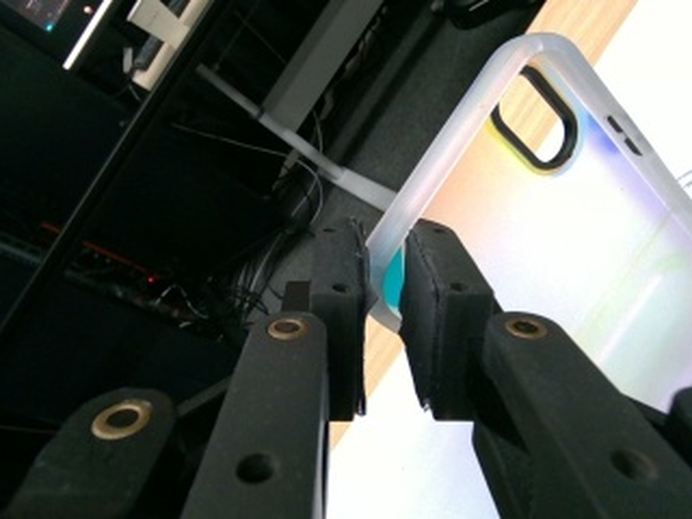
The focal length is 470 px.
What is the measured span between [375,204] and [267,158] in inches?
22.36

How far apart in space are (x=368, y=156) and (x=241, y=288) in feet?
2.266

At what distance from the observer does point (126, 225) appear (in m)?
1.546

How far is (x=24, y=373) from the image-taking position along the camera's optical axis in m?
1.067

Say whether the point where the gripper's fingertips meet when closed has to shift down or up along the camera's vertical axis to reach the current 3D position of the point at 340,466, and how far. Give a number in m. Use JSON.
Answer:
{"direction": "down", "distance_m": 0.115}

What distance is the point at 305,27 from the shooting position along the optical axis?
1.587 meters

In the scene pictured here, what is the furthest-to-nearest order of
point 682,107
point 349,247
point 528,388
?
point 682,107
point 349,247
point 528,388

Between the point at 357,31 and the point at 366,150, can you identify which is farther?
the point at 366,150

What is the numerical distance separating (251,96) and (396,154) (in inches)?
20.58

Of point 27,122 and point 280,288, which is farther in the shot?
point 280,288

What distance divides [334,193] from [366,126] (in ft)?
0.941

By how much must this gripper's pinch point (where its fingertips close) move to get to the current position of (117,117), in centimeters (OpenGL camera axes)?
(-61.8, 38.5, -113.9)

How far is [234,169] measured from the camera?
169.5 centimetres

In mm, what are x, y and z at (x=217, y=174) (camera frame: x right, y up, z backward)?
(-388, 258, -1421)

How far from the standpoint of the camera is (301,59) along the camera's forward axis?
57.37 inches

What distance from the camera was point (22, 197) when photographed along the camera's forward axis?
4.553 ft

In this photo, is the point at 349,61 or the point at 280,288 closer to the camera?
the point at 280,288

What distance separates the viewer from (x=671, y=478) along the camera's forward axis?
47mm

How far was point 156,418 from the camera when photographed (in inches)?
2.39

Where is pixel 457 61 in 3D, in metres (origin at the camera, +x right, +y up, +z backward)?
(0.355, 0.631, -1.487)

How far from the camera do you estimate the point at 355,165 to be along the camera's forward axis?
5.374ft

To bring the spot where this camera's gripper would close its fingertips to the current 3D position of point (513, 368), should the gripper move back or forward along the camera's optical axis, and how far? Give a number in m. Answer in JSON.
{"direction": "back", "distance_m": 0.048}

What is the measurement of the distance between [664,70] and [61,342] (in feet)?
4.084

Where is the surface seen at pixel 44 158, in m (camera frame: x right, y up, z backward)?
(-0.846, 0.282, -1.318)

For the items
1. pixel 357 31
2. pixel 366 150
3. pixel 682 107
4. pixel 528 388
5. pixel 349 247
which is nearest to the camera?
pixel 528 388

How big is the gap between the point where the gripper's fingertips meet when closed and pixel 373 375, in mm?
214

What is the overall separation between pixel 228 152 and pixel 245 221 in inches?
10.33
